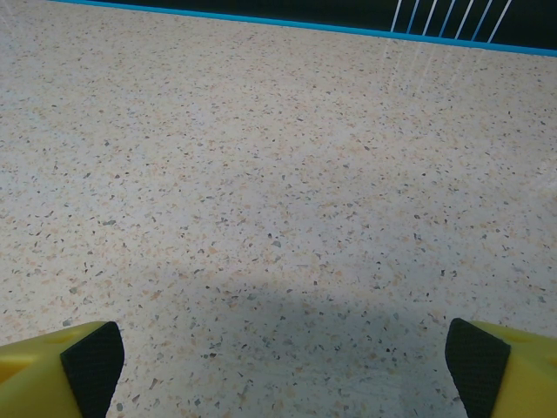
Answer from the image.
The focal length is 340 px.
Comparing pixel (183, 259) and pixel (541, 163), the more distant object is pixel (541, 163).
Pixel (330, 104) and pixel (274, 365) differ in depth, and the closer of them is pixel (274, 365).
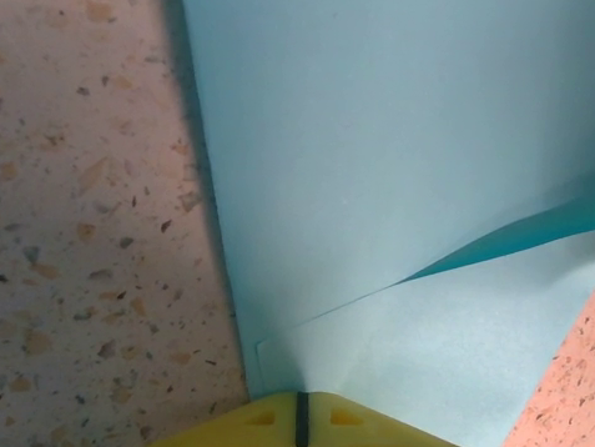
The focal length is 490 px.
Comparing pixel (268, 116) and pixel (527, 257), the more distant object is pixel (527, 257).
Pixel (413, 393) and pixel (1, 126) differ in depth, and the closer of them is pixel (1, 126).
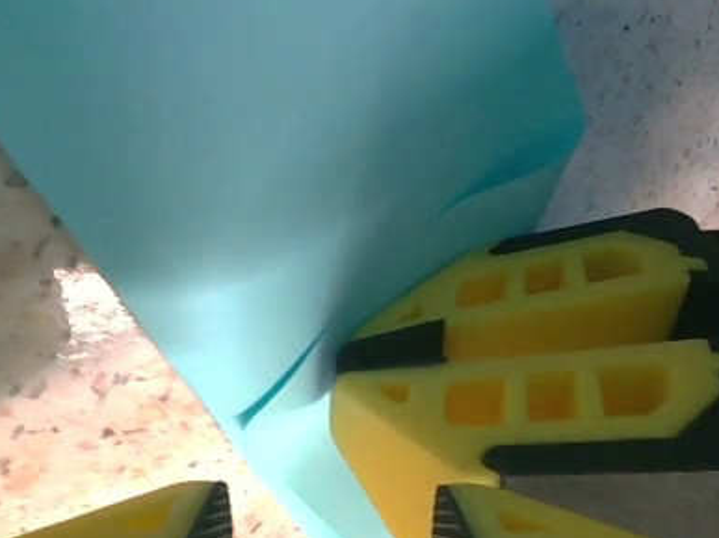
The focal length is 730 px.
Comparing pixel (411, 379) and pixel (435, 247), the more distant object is pixel (435, 247).
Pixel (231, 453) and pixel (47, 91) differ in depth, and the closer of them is pixel (47, 91).
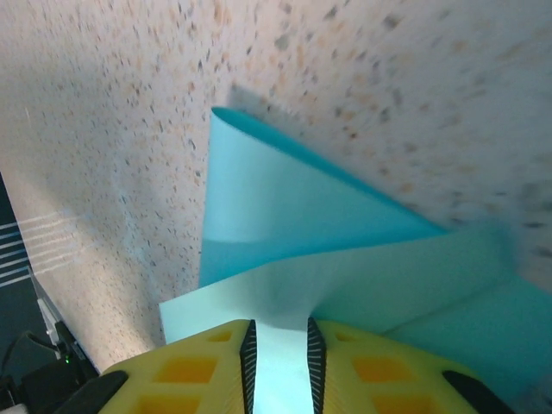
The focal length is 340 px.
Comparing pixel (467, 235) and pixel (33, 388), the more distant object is pixel (33, 388).
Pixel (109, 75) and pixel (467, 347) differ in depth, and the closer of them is pixel (467, 347).
